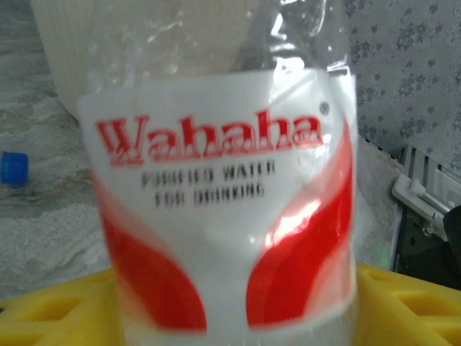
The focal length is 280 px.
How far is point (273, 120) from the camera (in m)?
0.05
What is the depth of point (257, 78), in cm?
5.3
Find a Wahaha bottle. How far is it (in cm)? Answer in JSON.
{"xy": [223, 216], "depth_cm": 5.4}
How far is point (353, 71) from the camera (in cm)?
55.5
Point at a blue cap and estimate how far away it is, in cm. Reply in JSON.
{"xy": [13, 167], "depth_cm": 25.7}
